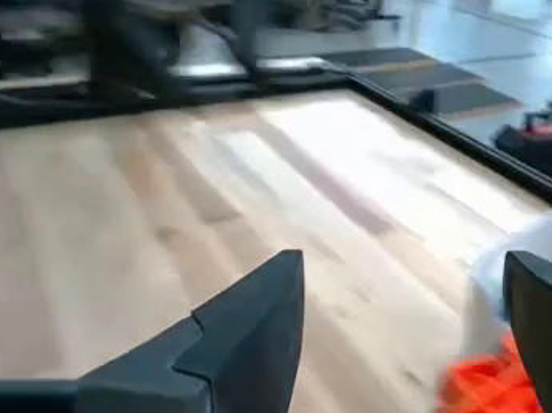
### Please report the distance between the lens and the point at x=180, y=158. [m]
~0.618 meters

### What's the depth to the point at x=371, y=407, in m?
~0.329 meters

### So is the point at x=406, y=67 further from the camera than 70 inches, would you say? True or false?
true

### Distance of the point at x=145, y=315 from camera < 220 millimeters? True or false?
false

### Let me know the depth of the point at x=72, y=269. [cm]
~44.4 centimeters

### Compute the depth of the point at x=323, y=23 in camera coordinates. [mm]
~4846 millimeters

